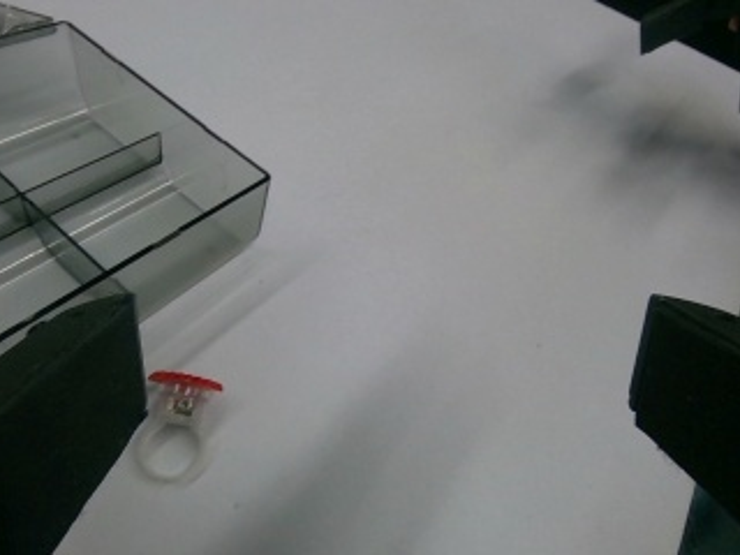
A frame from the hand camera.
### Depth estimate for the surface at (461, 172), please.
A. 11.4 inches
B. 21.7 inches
A.

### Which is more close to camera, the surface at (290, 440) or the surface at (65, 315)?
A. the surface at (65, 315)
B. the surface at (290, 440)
A.

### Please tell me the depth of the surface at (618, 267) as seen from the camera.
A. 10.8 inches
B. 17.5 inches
A.

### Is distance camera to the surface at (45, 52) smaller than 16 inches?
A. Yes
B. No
A.

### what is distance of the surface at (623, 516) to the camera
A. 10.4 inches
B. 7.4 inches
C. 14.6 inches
B.

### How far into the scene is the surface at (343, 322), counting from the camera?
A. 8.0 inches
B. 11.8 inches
A.

